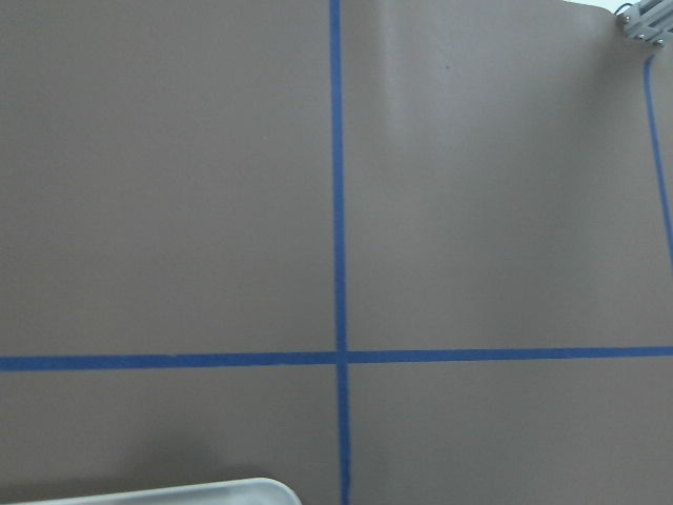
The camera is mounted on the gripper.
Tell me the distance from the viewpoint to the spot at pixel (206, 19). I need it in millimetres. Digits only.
416
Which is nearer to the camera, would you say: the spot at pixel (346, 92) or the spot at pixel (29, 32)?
spot at pixel (29, 32)
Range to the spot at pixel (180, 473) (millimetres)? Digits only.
348
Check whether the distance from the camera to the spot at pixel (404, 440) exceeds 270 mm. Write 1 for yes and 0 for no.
1
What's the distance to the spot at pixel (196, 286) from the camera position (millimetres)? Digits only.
376
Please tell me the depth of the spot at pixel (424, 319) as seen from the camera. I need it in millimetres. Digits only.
433
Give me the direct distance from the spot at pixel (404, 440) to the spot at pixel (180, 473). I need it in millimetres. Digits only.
177
